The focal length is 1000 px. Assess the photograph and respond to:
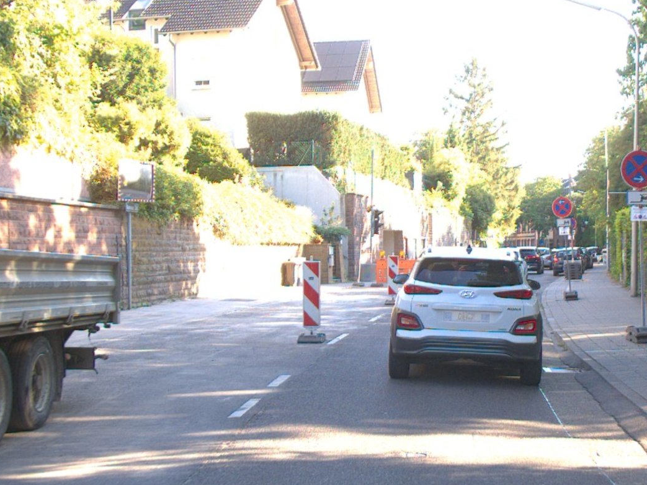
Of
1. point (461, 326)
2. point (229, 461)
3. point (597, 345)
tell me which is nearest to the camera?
point (229, 461)

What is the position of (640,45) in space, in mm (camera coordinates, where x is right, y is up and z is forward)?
(10111, 5994, 31263)

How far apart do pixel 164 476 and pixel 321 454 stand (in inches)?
49.4

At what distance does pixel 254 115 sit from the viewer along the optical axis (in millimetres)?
48512

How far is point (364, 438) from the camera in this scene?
26.9 feet

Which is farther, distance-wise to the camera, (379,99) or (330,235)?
(379,99)

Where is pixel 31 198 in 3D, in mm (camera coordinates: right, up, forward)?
(-5532, 795, 19597)

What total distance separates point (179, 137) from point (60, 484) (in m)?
32.6

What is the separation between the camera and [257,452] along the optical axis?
24.7 ft

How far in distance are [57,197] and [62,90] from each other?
2353mm

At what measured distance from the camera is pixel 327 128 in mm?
47574

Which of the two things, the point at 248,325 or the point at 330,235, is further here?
the point at 330,235

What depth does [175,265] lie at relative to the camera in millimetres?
27882

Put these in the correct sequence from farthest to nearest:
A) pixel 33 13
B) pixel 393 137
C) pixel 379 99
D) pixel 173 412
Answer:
pixel 379 99
pixel 393 137
pixel 33 13
pixel 173 412

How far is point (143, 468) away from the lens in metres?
7.05

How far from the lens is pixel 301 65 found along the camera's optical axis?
58154mm

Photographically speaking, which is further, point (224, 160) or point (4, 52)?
point (224, 160)

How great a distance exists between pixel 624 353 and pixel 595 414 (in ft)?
15.9

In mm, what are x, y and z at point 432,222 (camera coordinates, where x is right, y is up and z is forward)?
(7192, 1262, 65839)

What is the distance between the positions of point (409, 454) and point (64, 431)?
9.92 feet

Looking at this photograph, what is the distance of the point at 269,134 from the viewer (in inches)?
1904

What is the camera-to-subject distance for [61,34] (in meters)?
23.1

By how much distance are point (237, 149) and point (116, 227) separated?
71.4 ft
